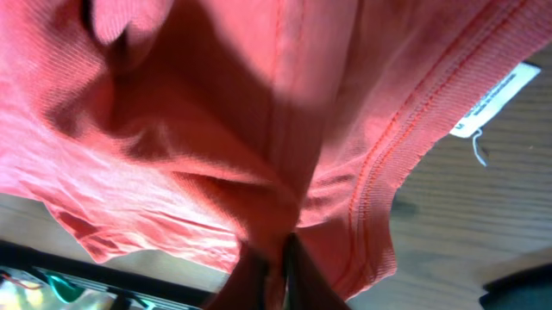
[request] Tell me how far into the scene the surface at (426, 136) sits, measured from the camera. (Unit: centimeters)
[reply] 11.2cm
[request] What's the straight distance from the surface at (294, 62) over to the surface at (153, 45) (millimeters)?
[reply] 58mm
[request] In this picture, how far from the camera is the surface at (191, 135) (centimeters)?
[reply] 11.6cm
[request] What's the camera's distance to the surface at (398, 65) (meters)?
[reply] 0.096m
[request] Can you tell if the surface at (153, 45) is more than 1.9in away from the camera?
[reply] yes
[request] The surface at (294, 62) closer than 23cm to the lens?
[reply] yes
